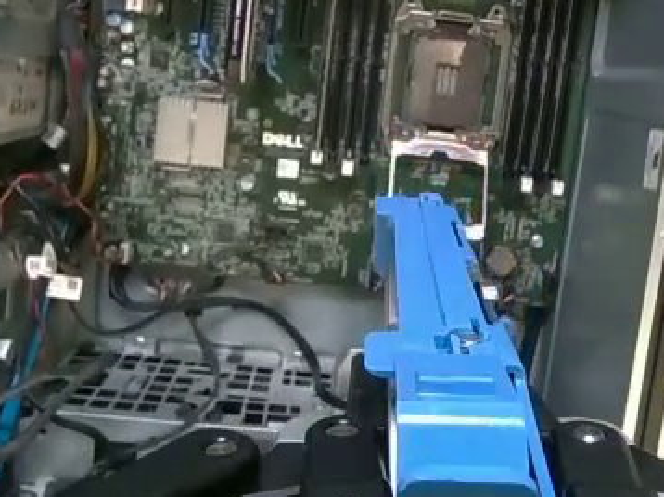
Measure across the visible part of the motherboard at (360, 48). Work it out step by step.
Real size ≈ 31.0 cm
Edges: (103, 32), (584, 63)
Size in the image = sqrt((584 - 103)^2 + (63 - 32)^2) = 482 px
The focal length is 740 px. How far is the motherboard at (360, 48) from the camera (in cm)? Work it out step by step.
Distance from the camera = focal length * real size / size in the image = 740 * 31.0 / 482 = 47.6 cm
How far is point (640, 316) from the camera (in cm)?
35.6
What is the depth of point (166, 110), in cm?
47.0
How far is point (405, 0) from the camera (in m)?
0.472
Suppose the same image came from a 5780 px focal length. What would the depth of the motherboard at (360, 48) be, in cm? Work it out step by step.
Distance from the camera = focal length * real size / size in the image = 5780 * 31.0 / 482 = 371.7 cm
